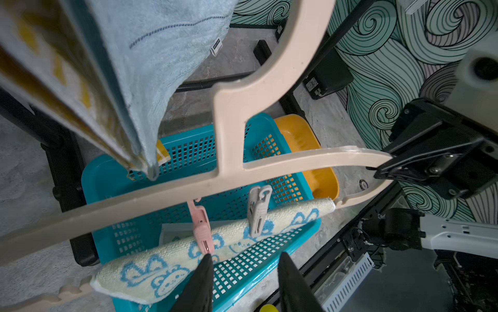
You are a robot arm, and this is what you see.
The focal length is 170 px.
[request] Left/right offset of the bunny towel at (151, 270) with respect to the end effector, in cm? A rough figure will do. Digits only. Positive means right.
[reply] -9
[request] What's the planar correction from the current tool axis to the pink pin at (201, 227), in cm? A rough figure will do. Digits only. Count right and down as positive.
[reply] (-4, 4)
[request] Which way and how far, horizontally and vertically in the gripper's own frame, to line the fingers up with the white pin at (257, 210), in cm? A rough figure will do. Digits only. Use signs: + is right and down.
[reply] (1, 3)
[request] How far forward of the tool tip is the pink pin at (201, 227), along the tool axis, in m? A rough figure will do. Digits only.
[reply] 0.06
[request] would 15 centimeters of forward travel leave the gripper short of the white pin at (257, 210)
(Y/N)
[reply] N.
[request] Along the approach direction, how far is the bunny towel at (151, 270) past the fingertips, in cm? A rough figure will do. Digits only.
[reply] 5
